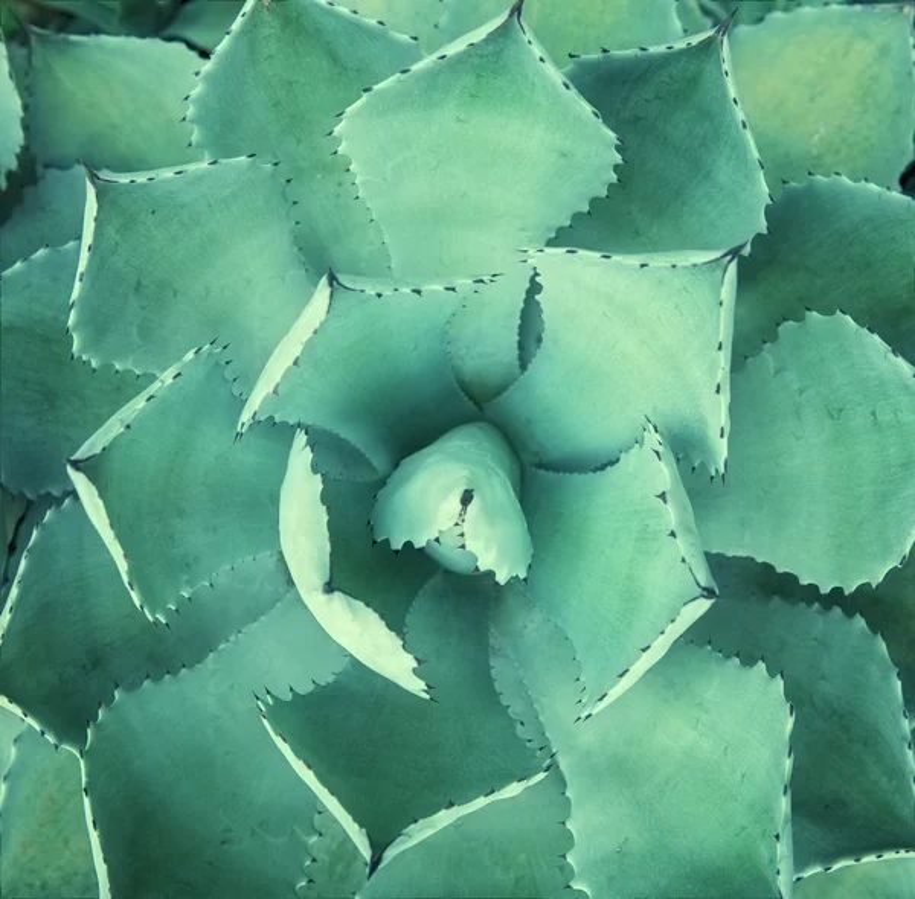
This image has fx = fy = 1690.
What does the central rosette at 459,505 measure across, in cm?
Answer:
7 cm
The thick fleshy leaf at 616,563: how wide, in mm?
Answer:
96 mm
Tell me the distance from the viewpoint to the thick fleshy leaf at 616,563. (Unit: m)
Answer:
0.74 m
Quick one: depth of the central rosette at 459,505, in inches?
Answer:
28 in
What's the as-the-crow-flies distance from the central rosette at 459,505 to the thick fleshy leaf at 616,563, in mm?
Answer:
84 mm
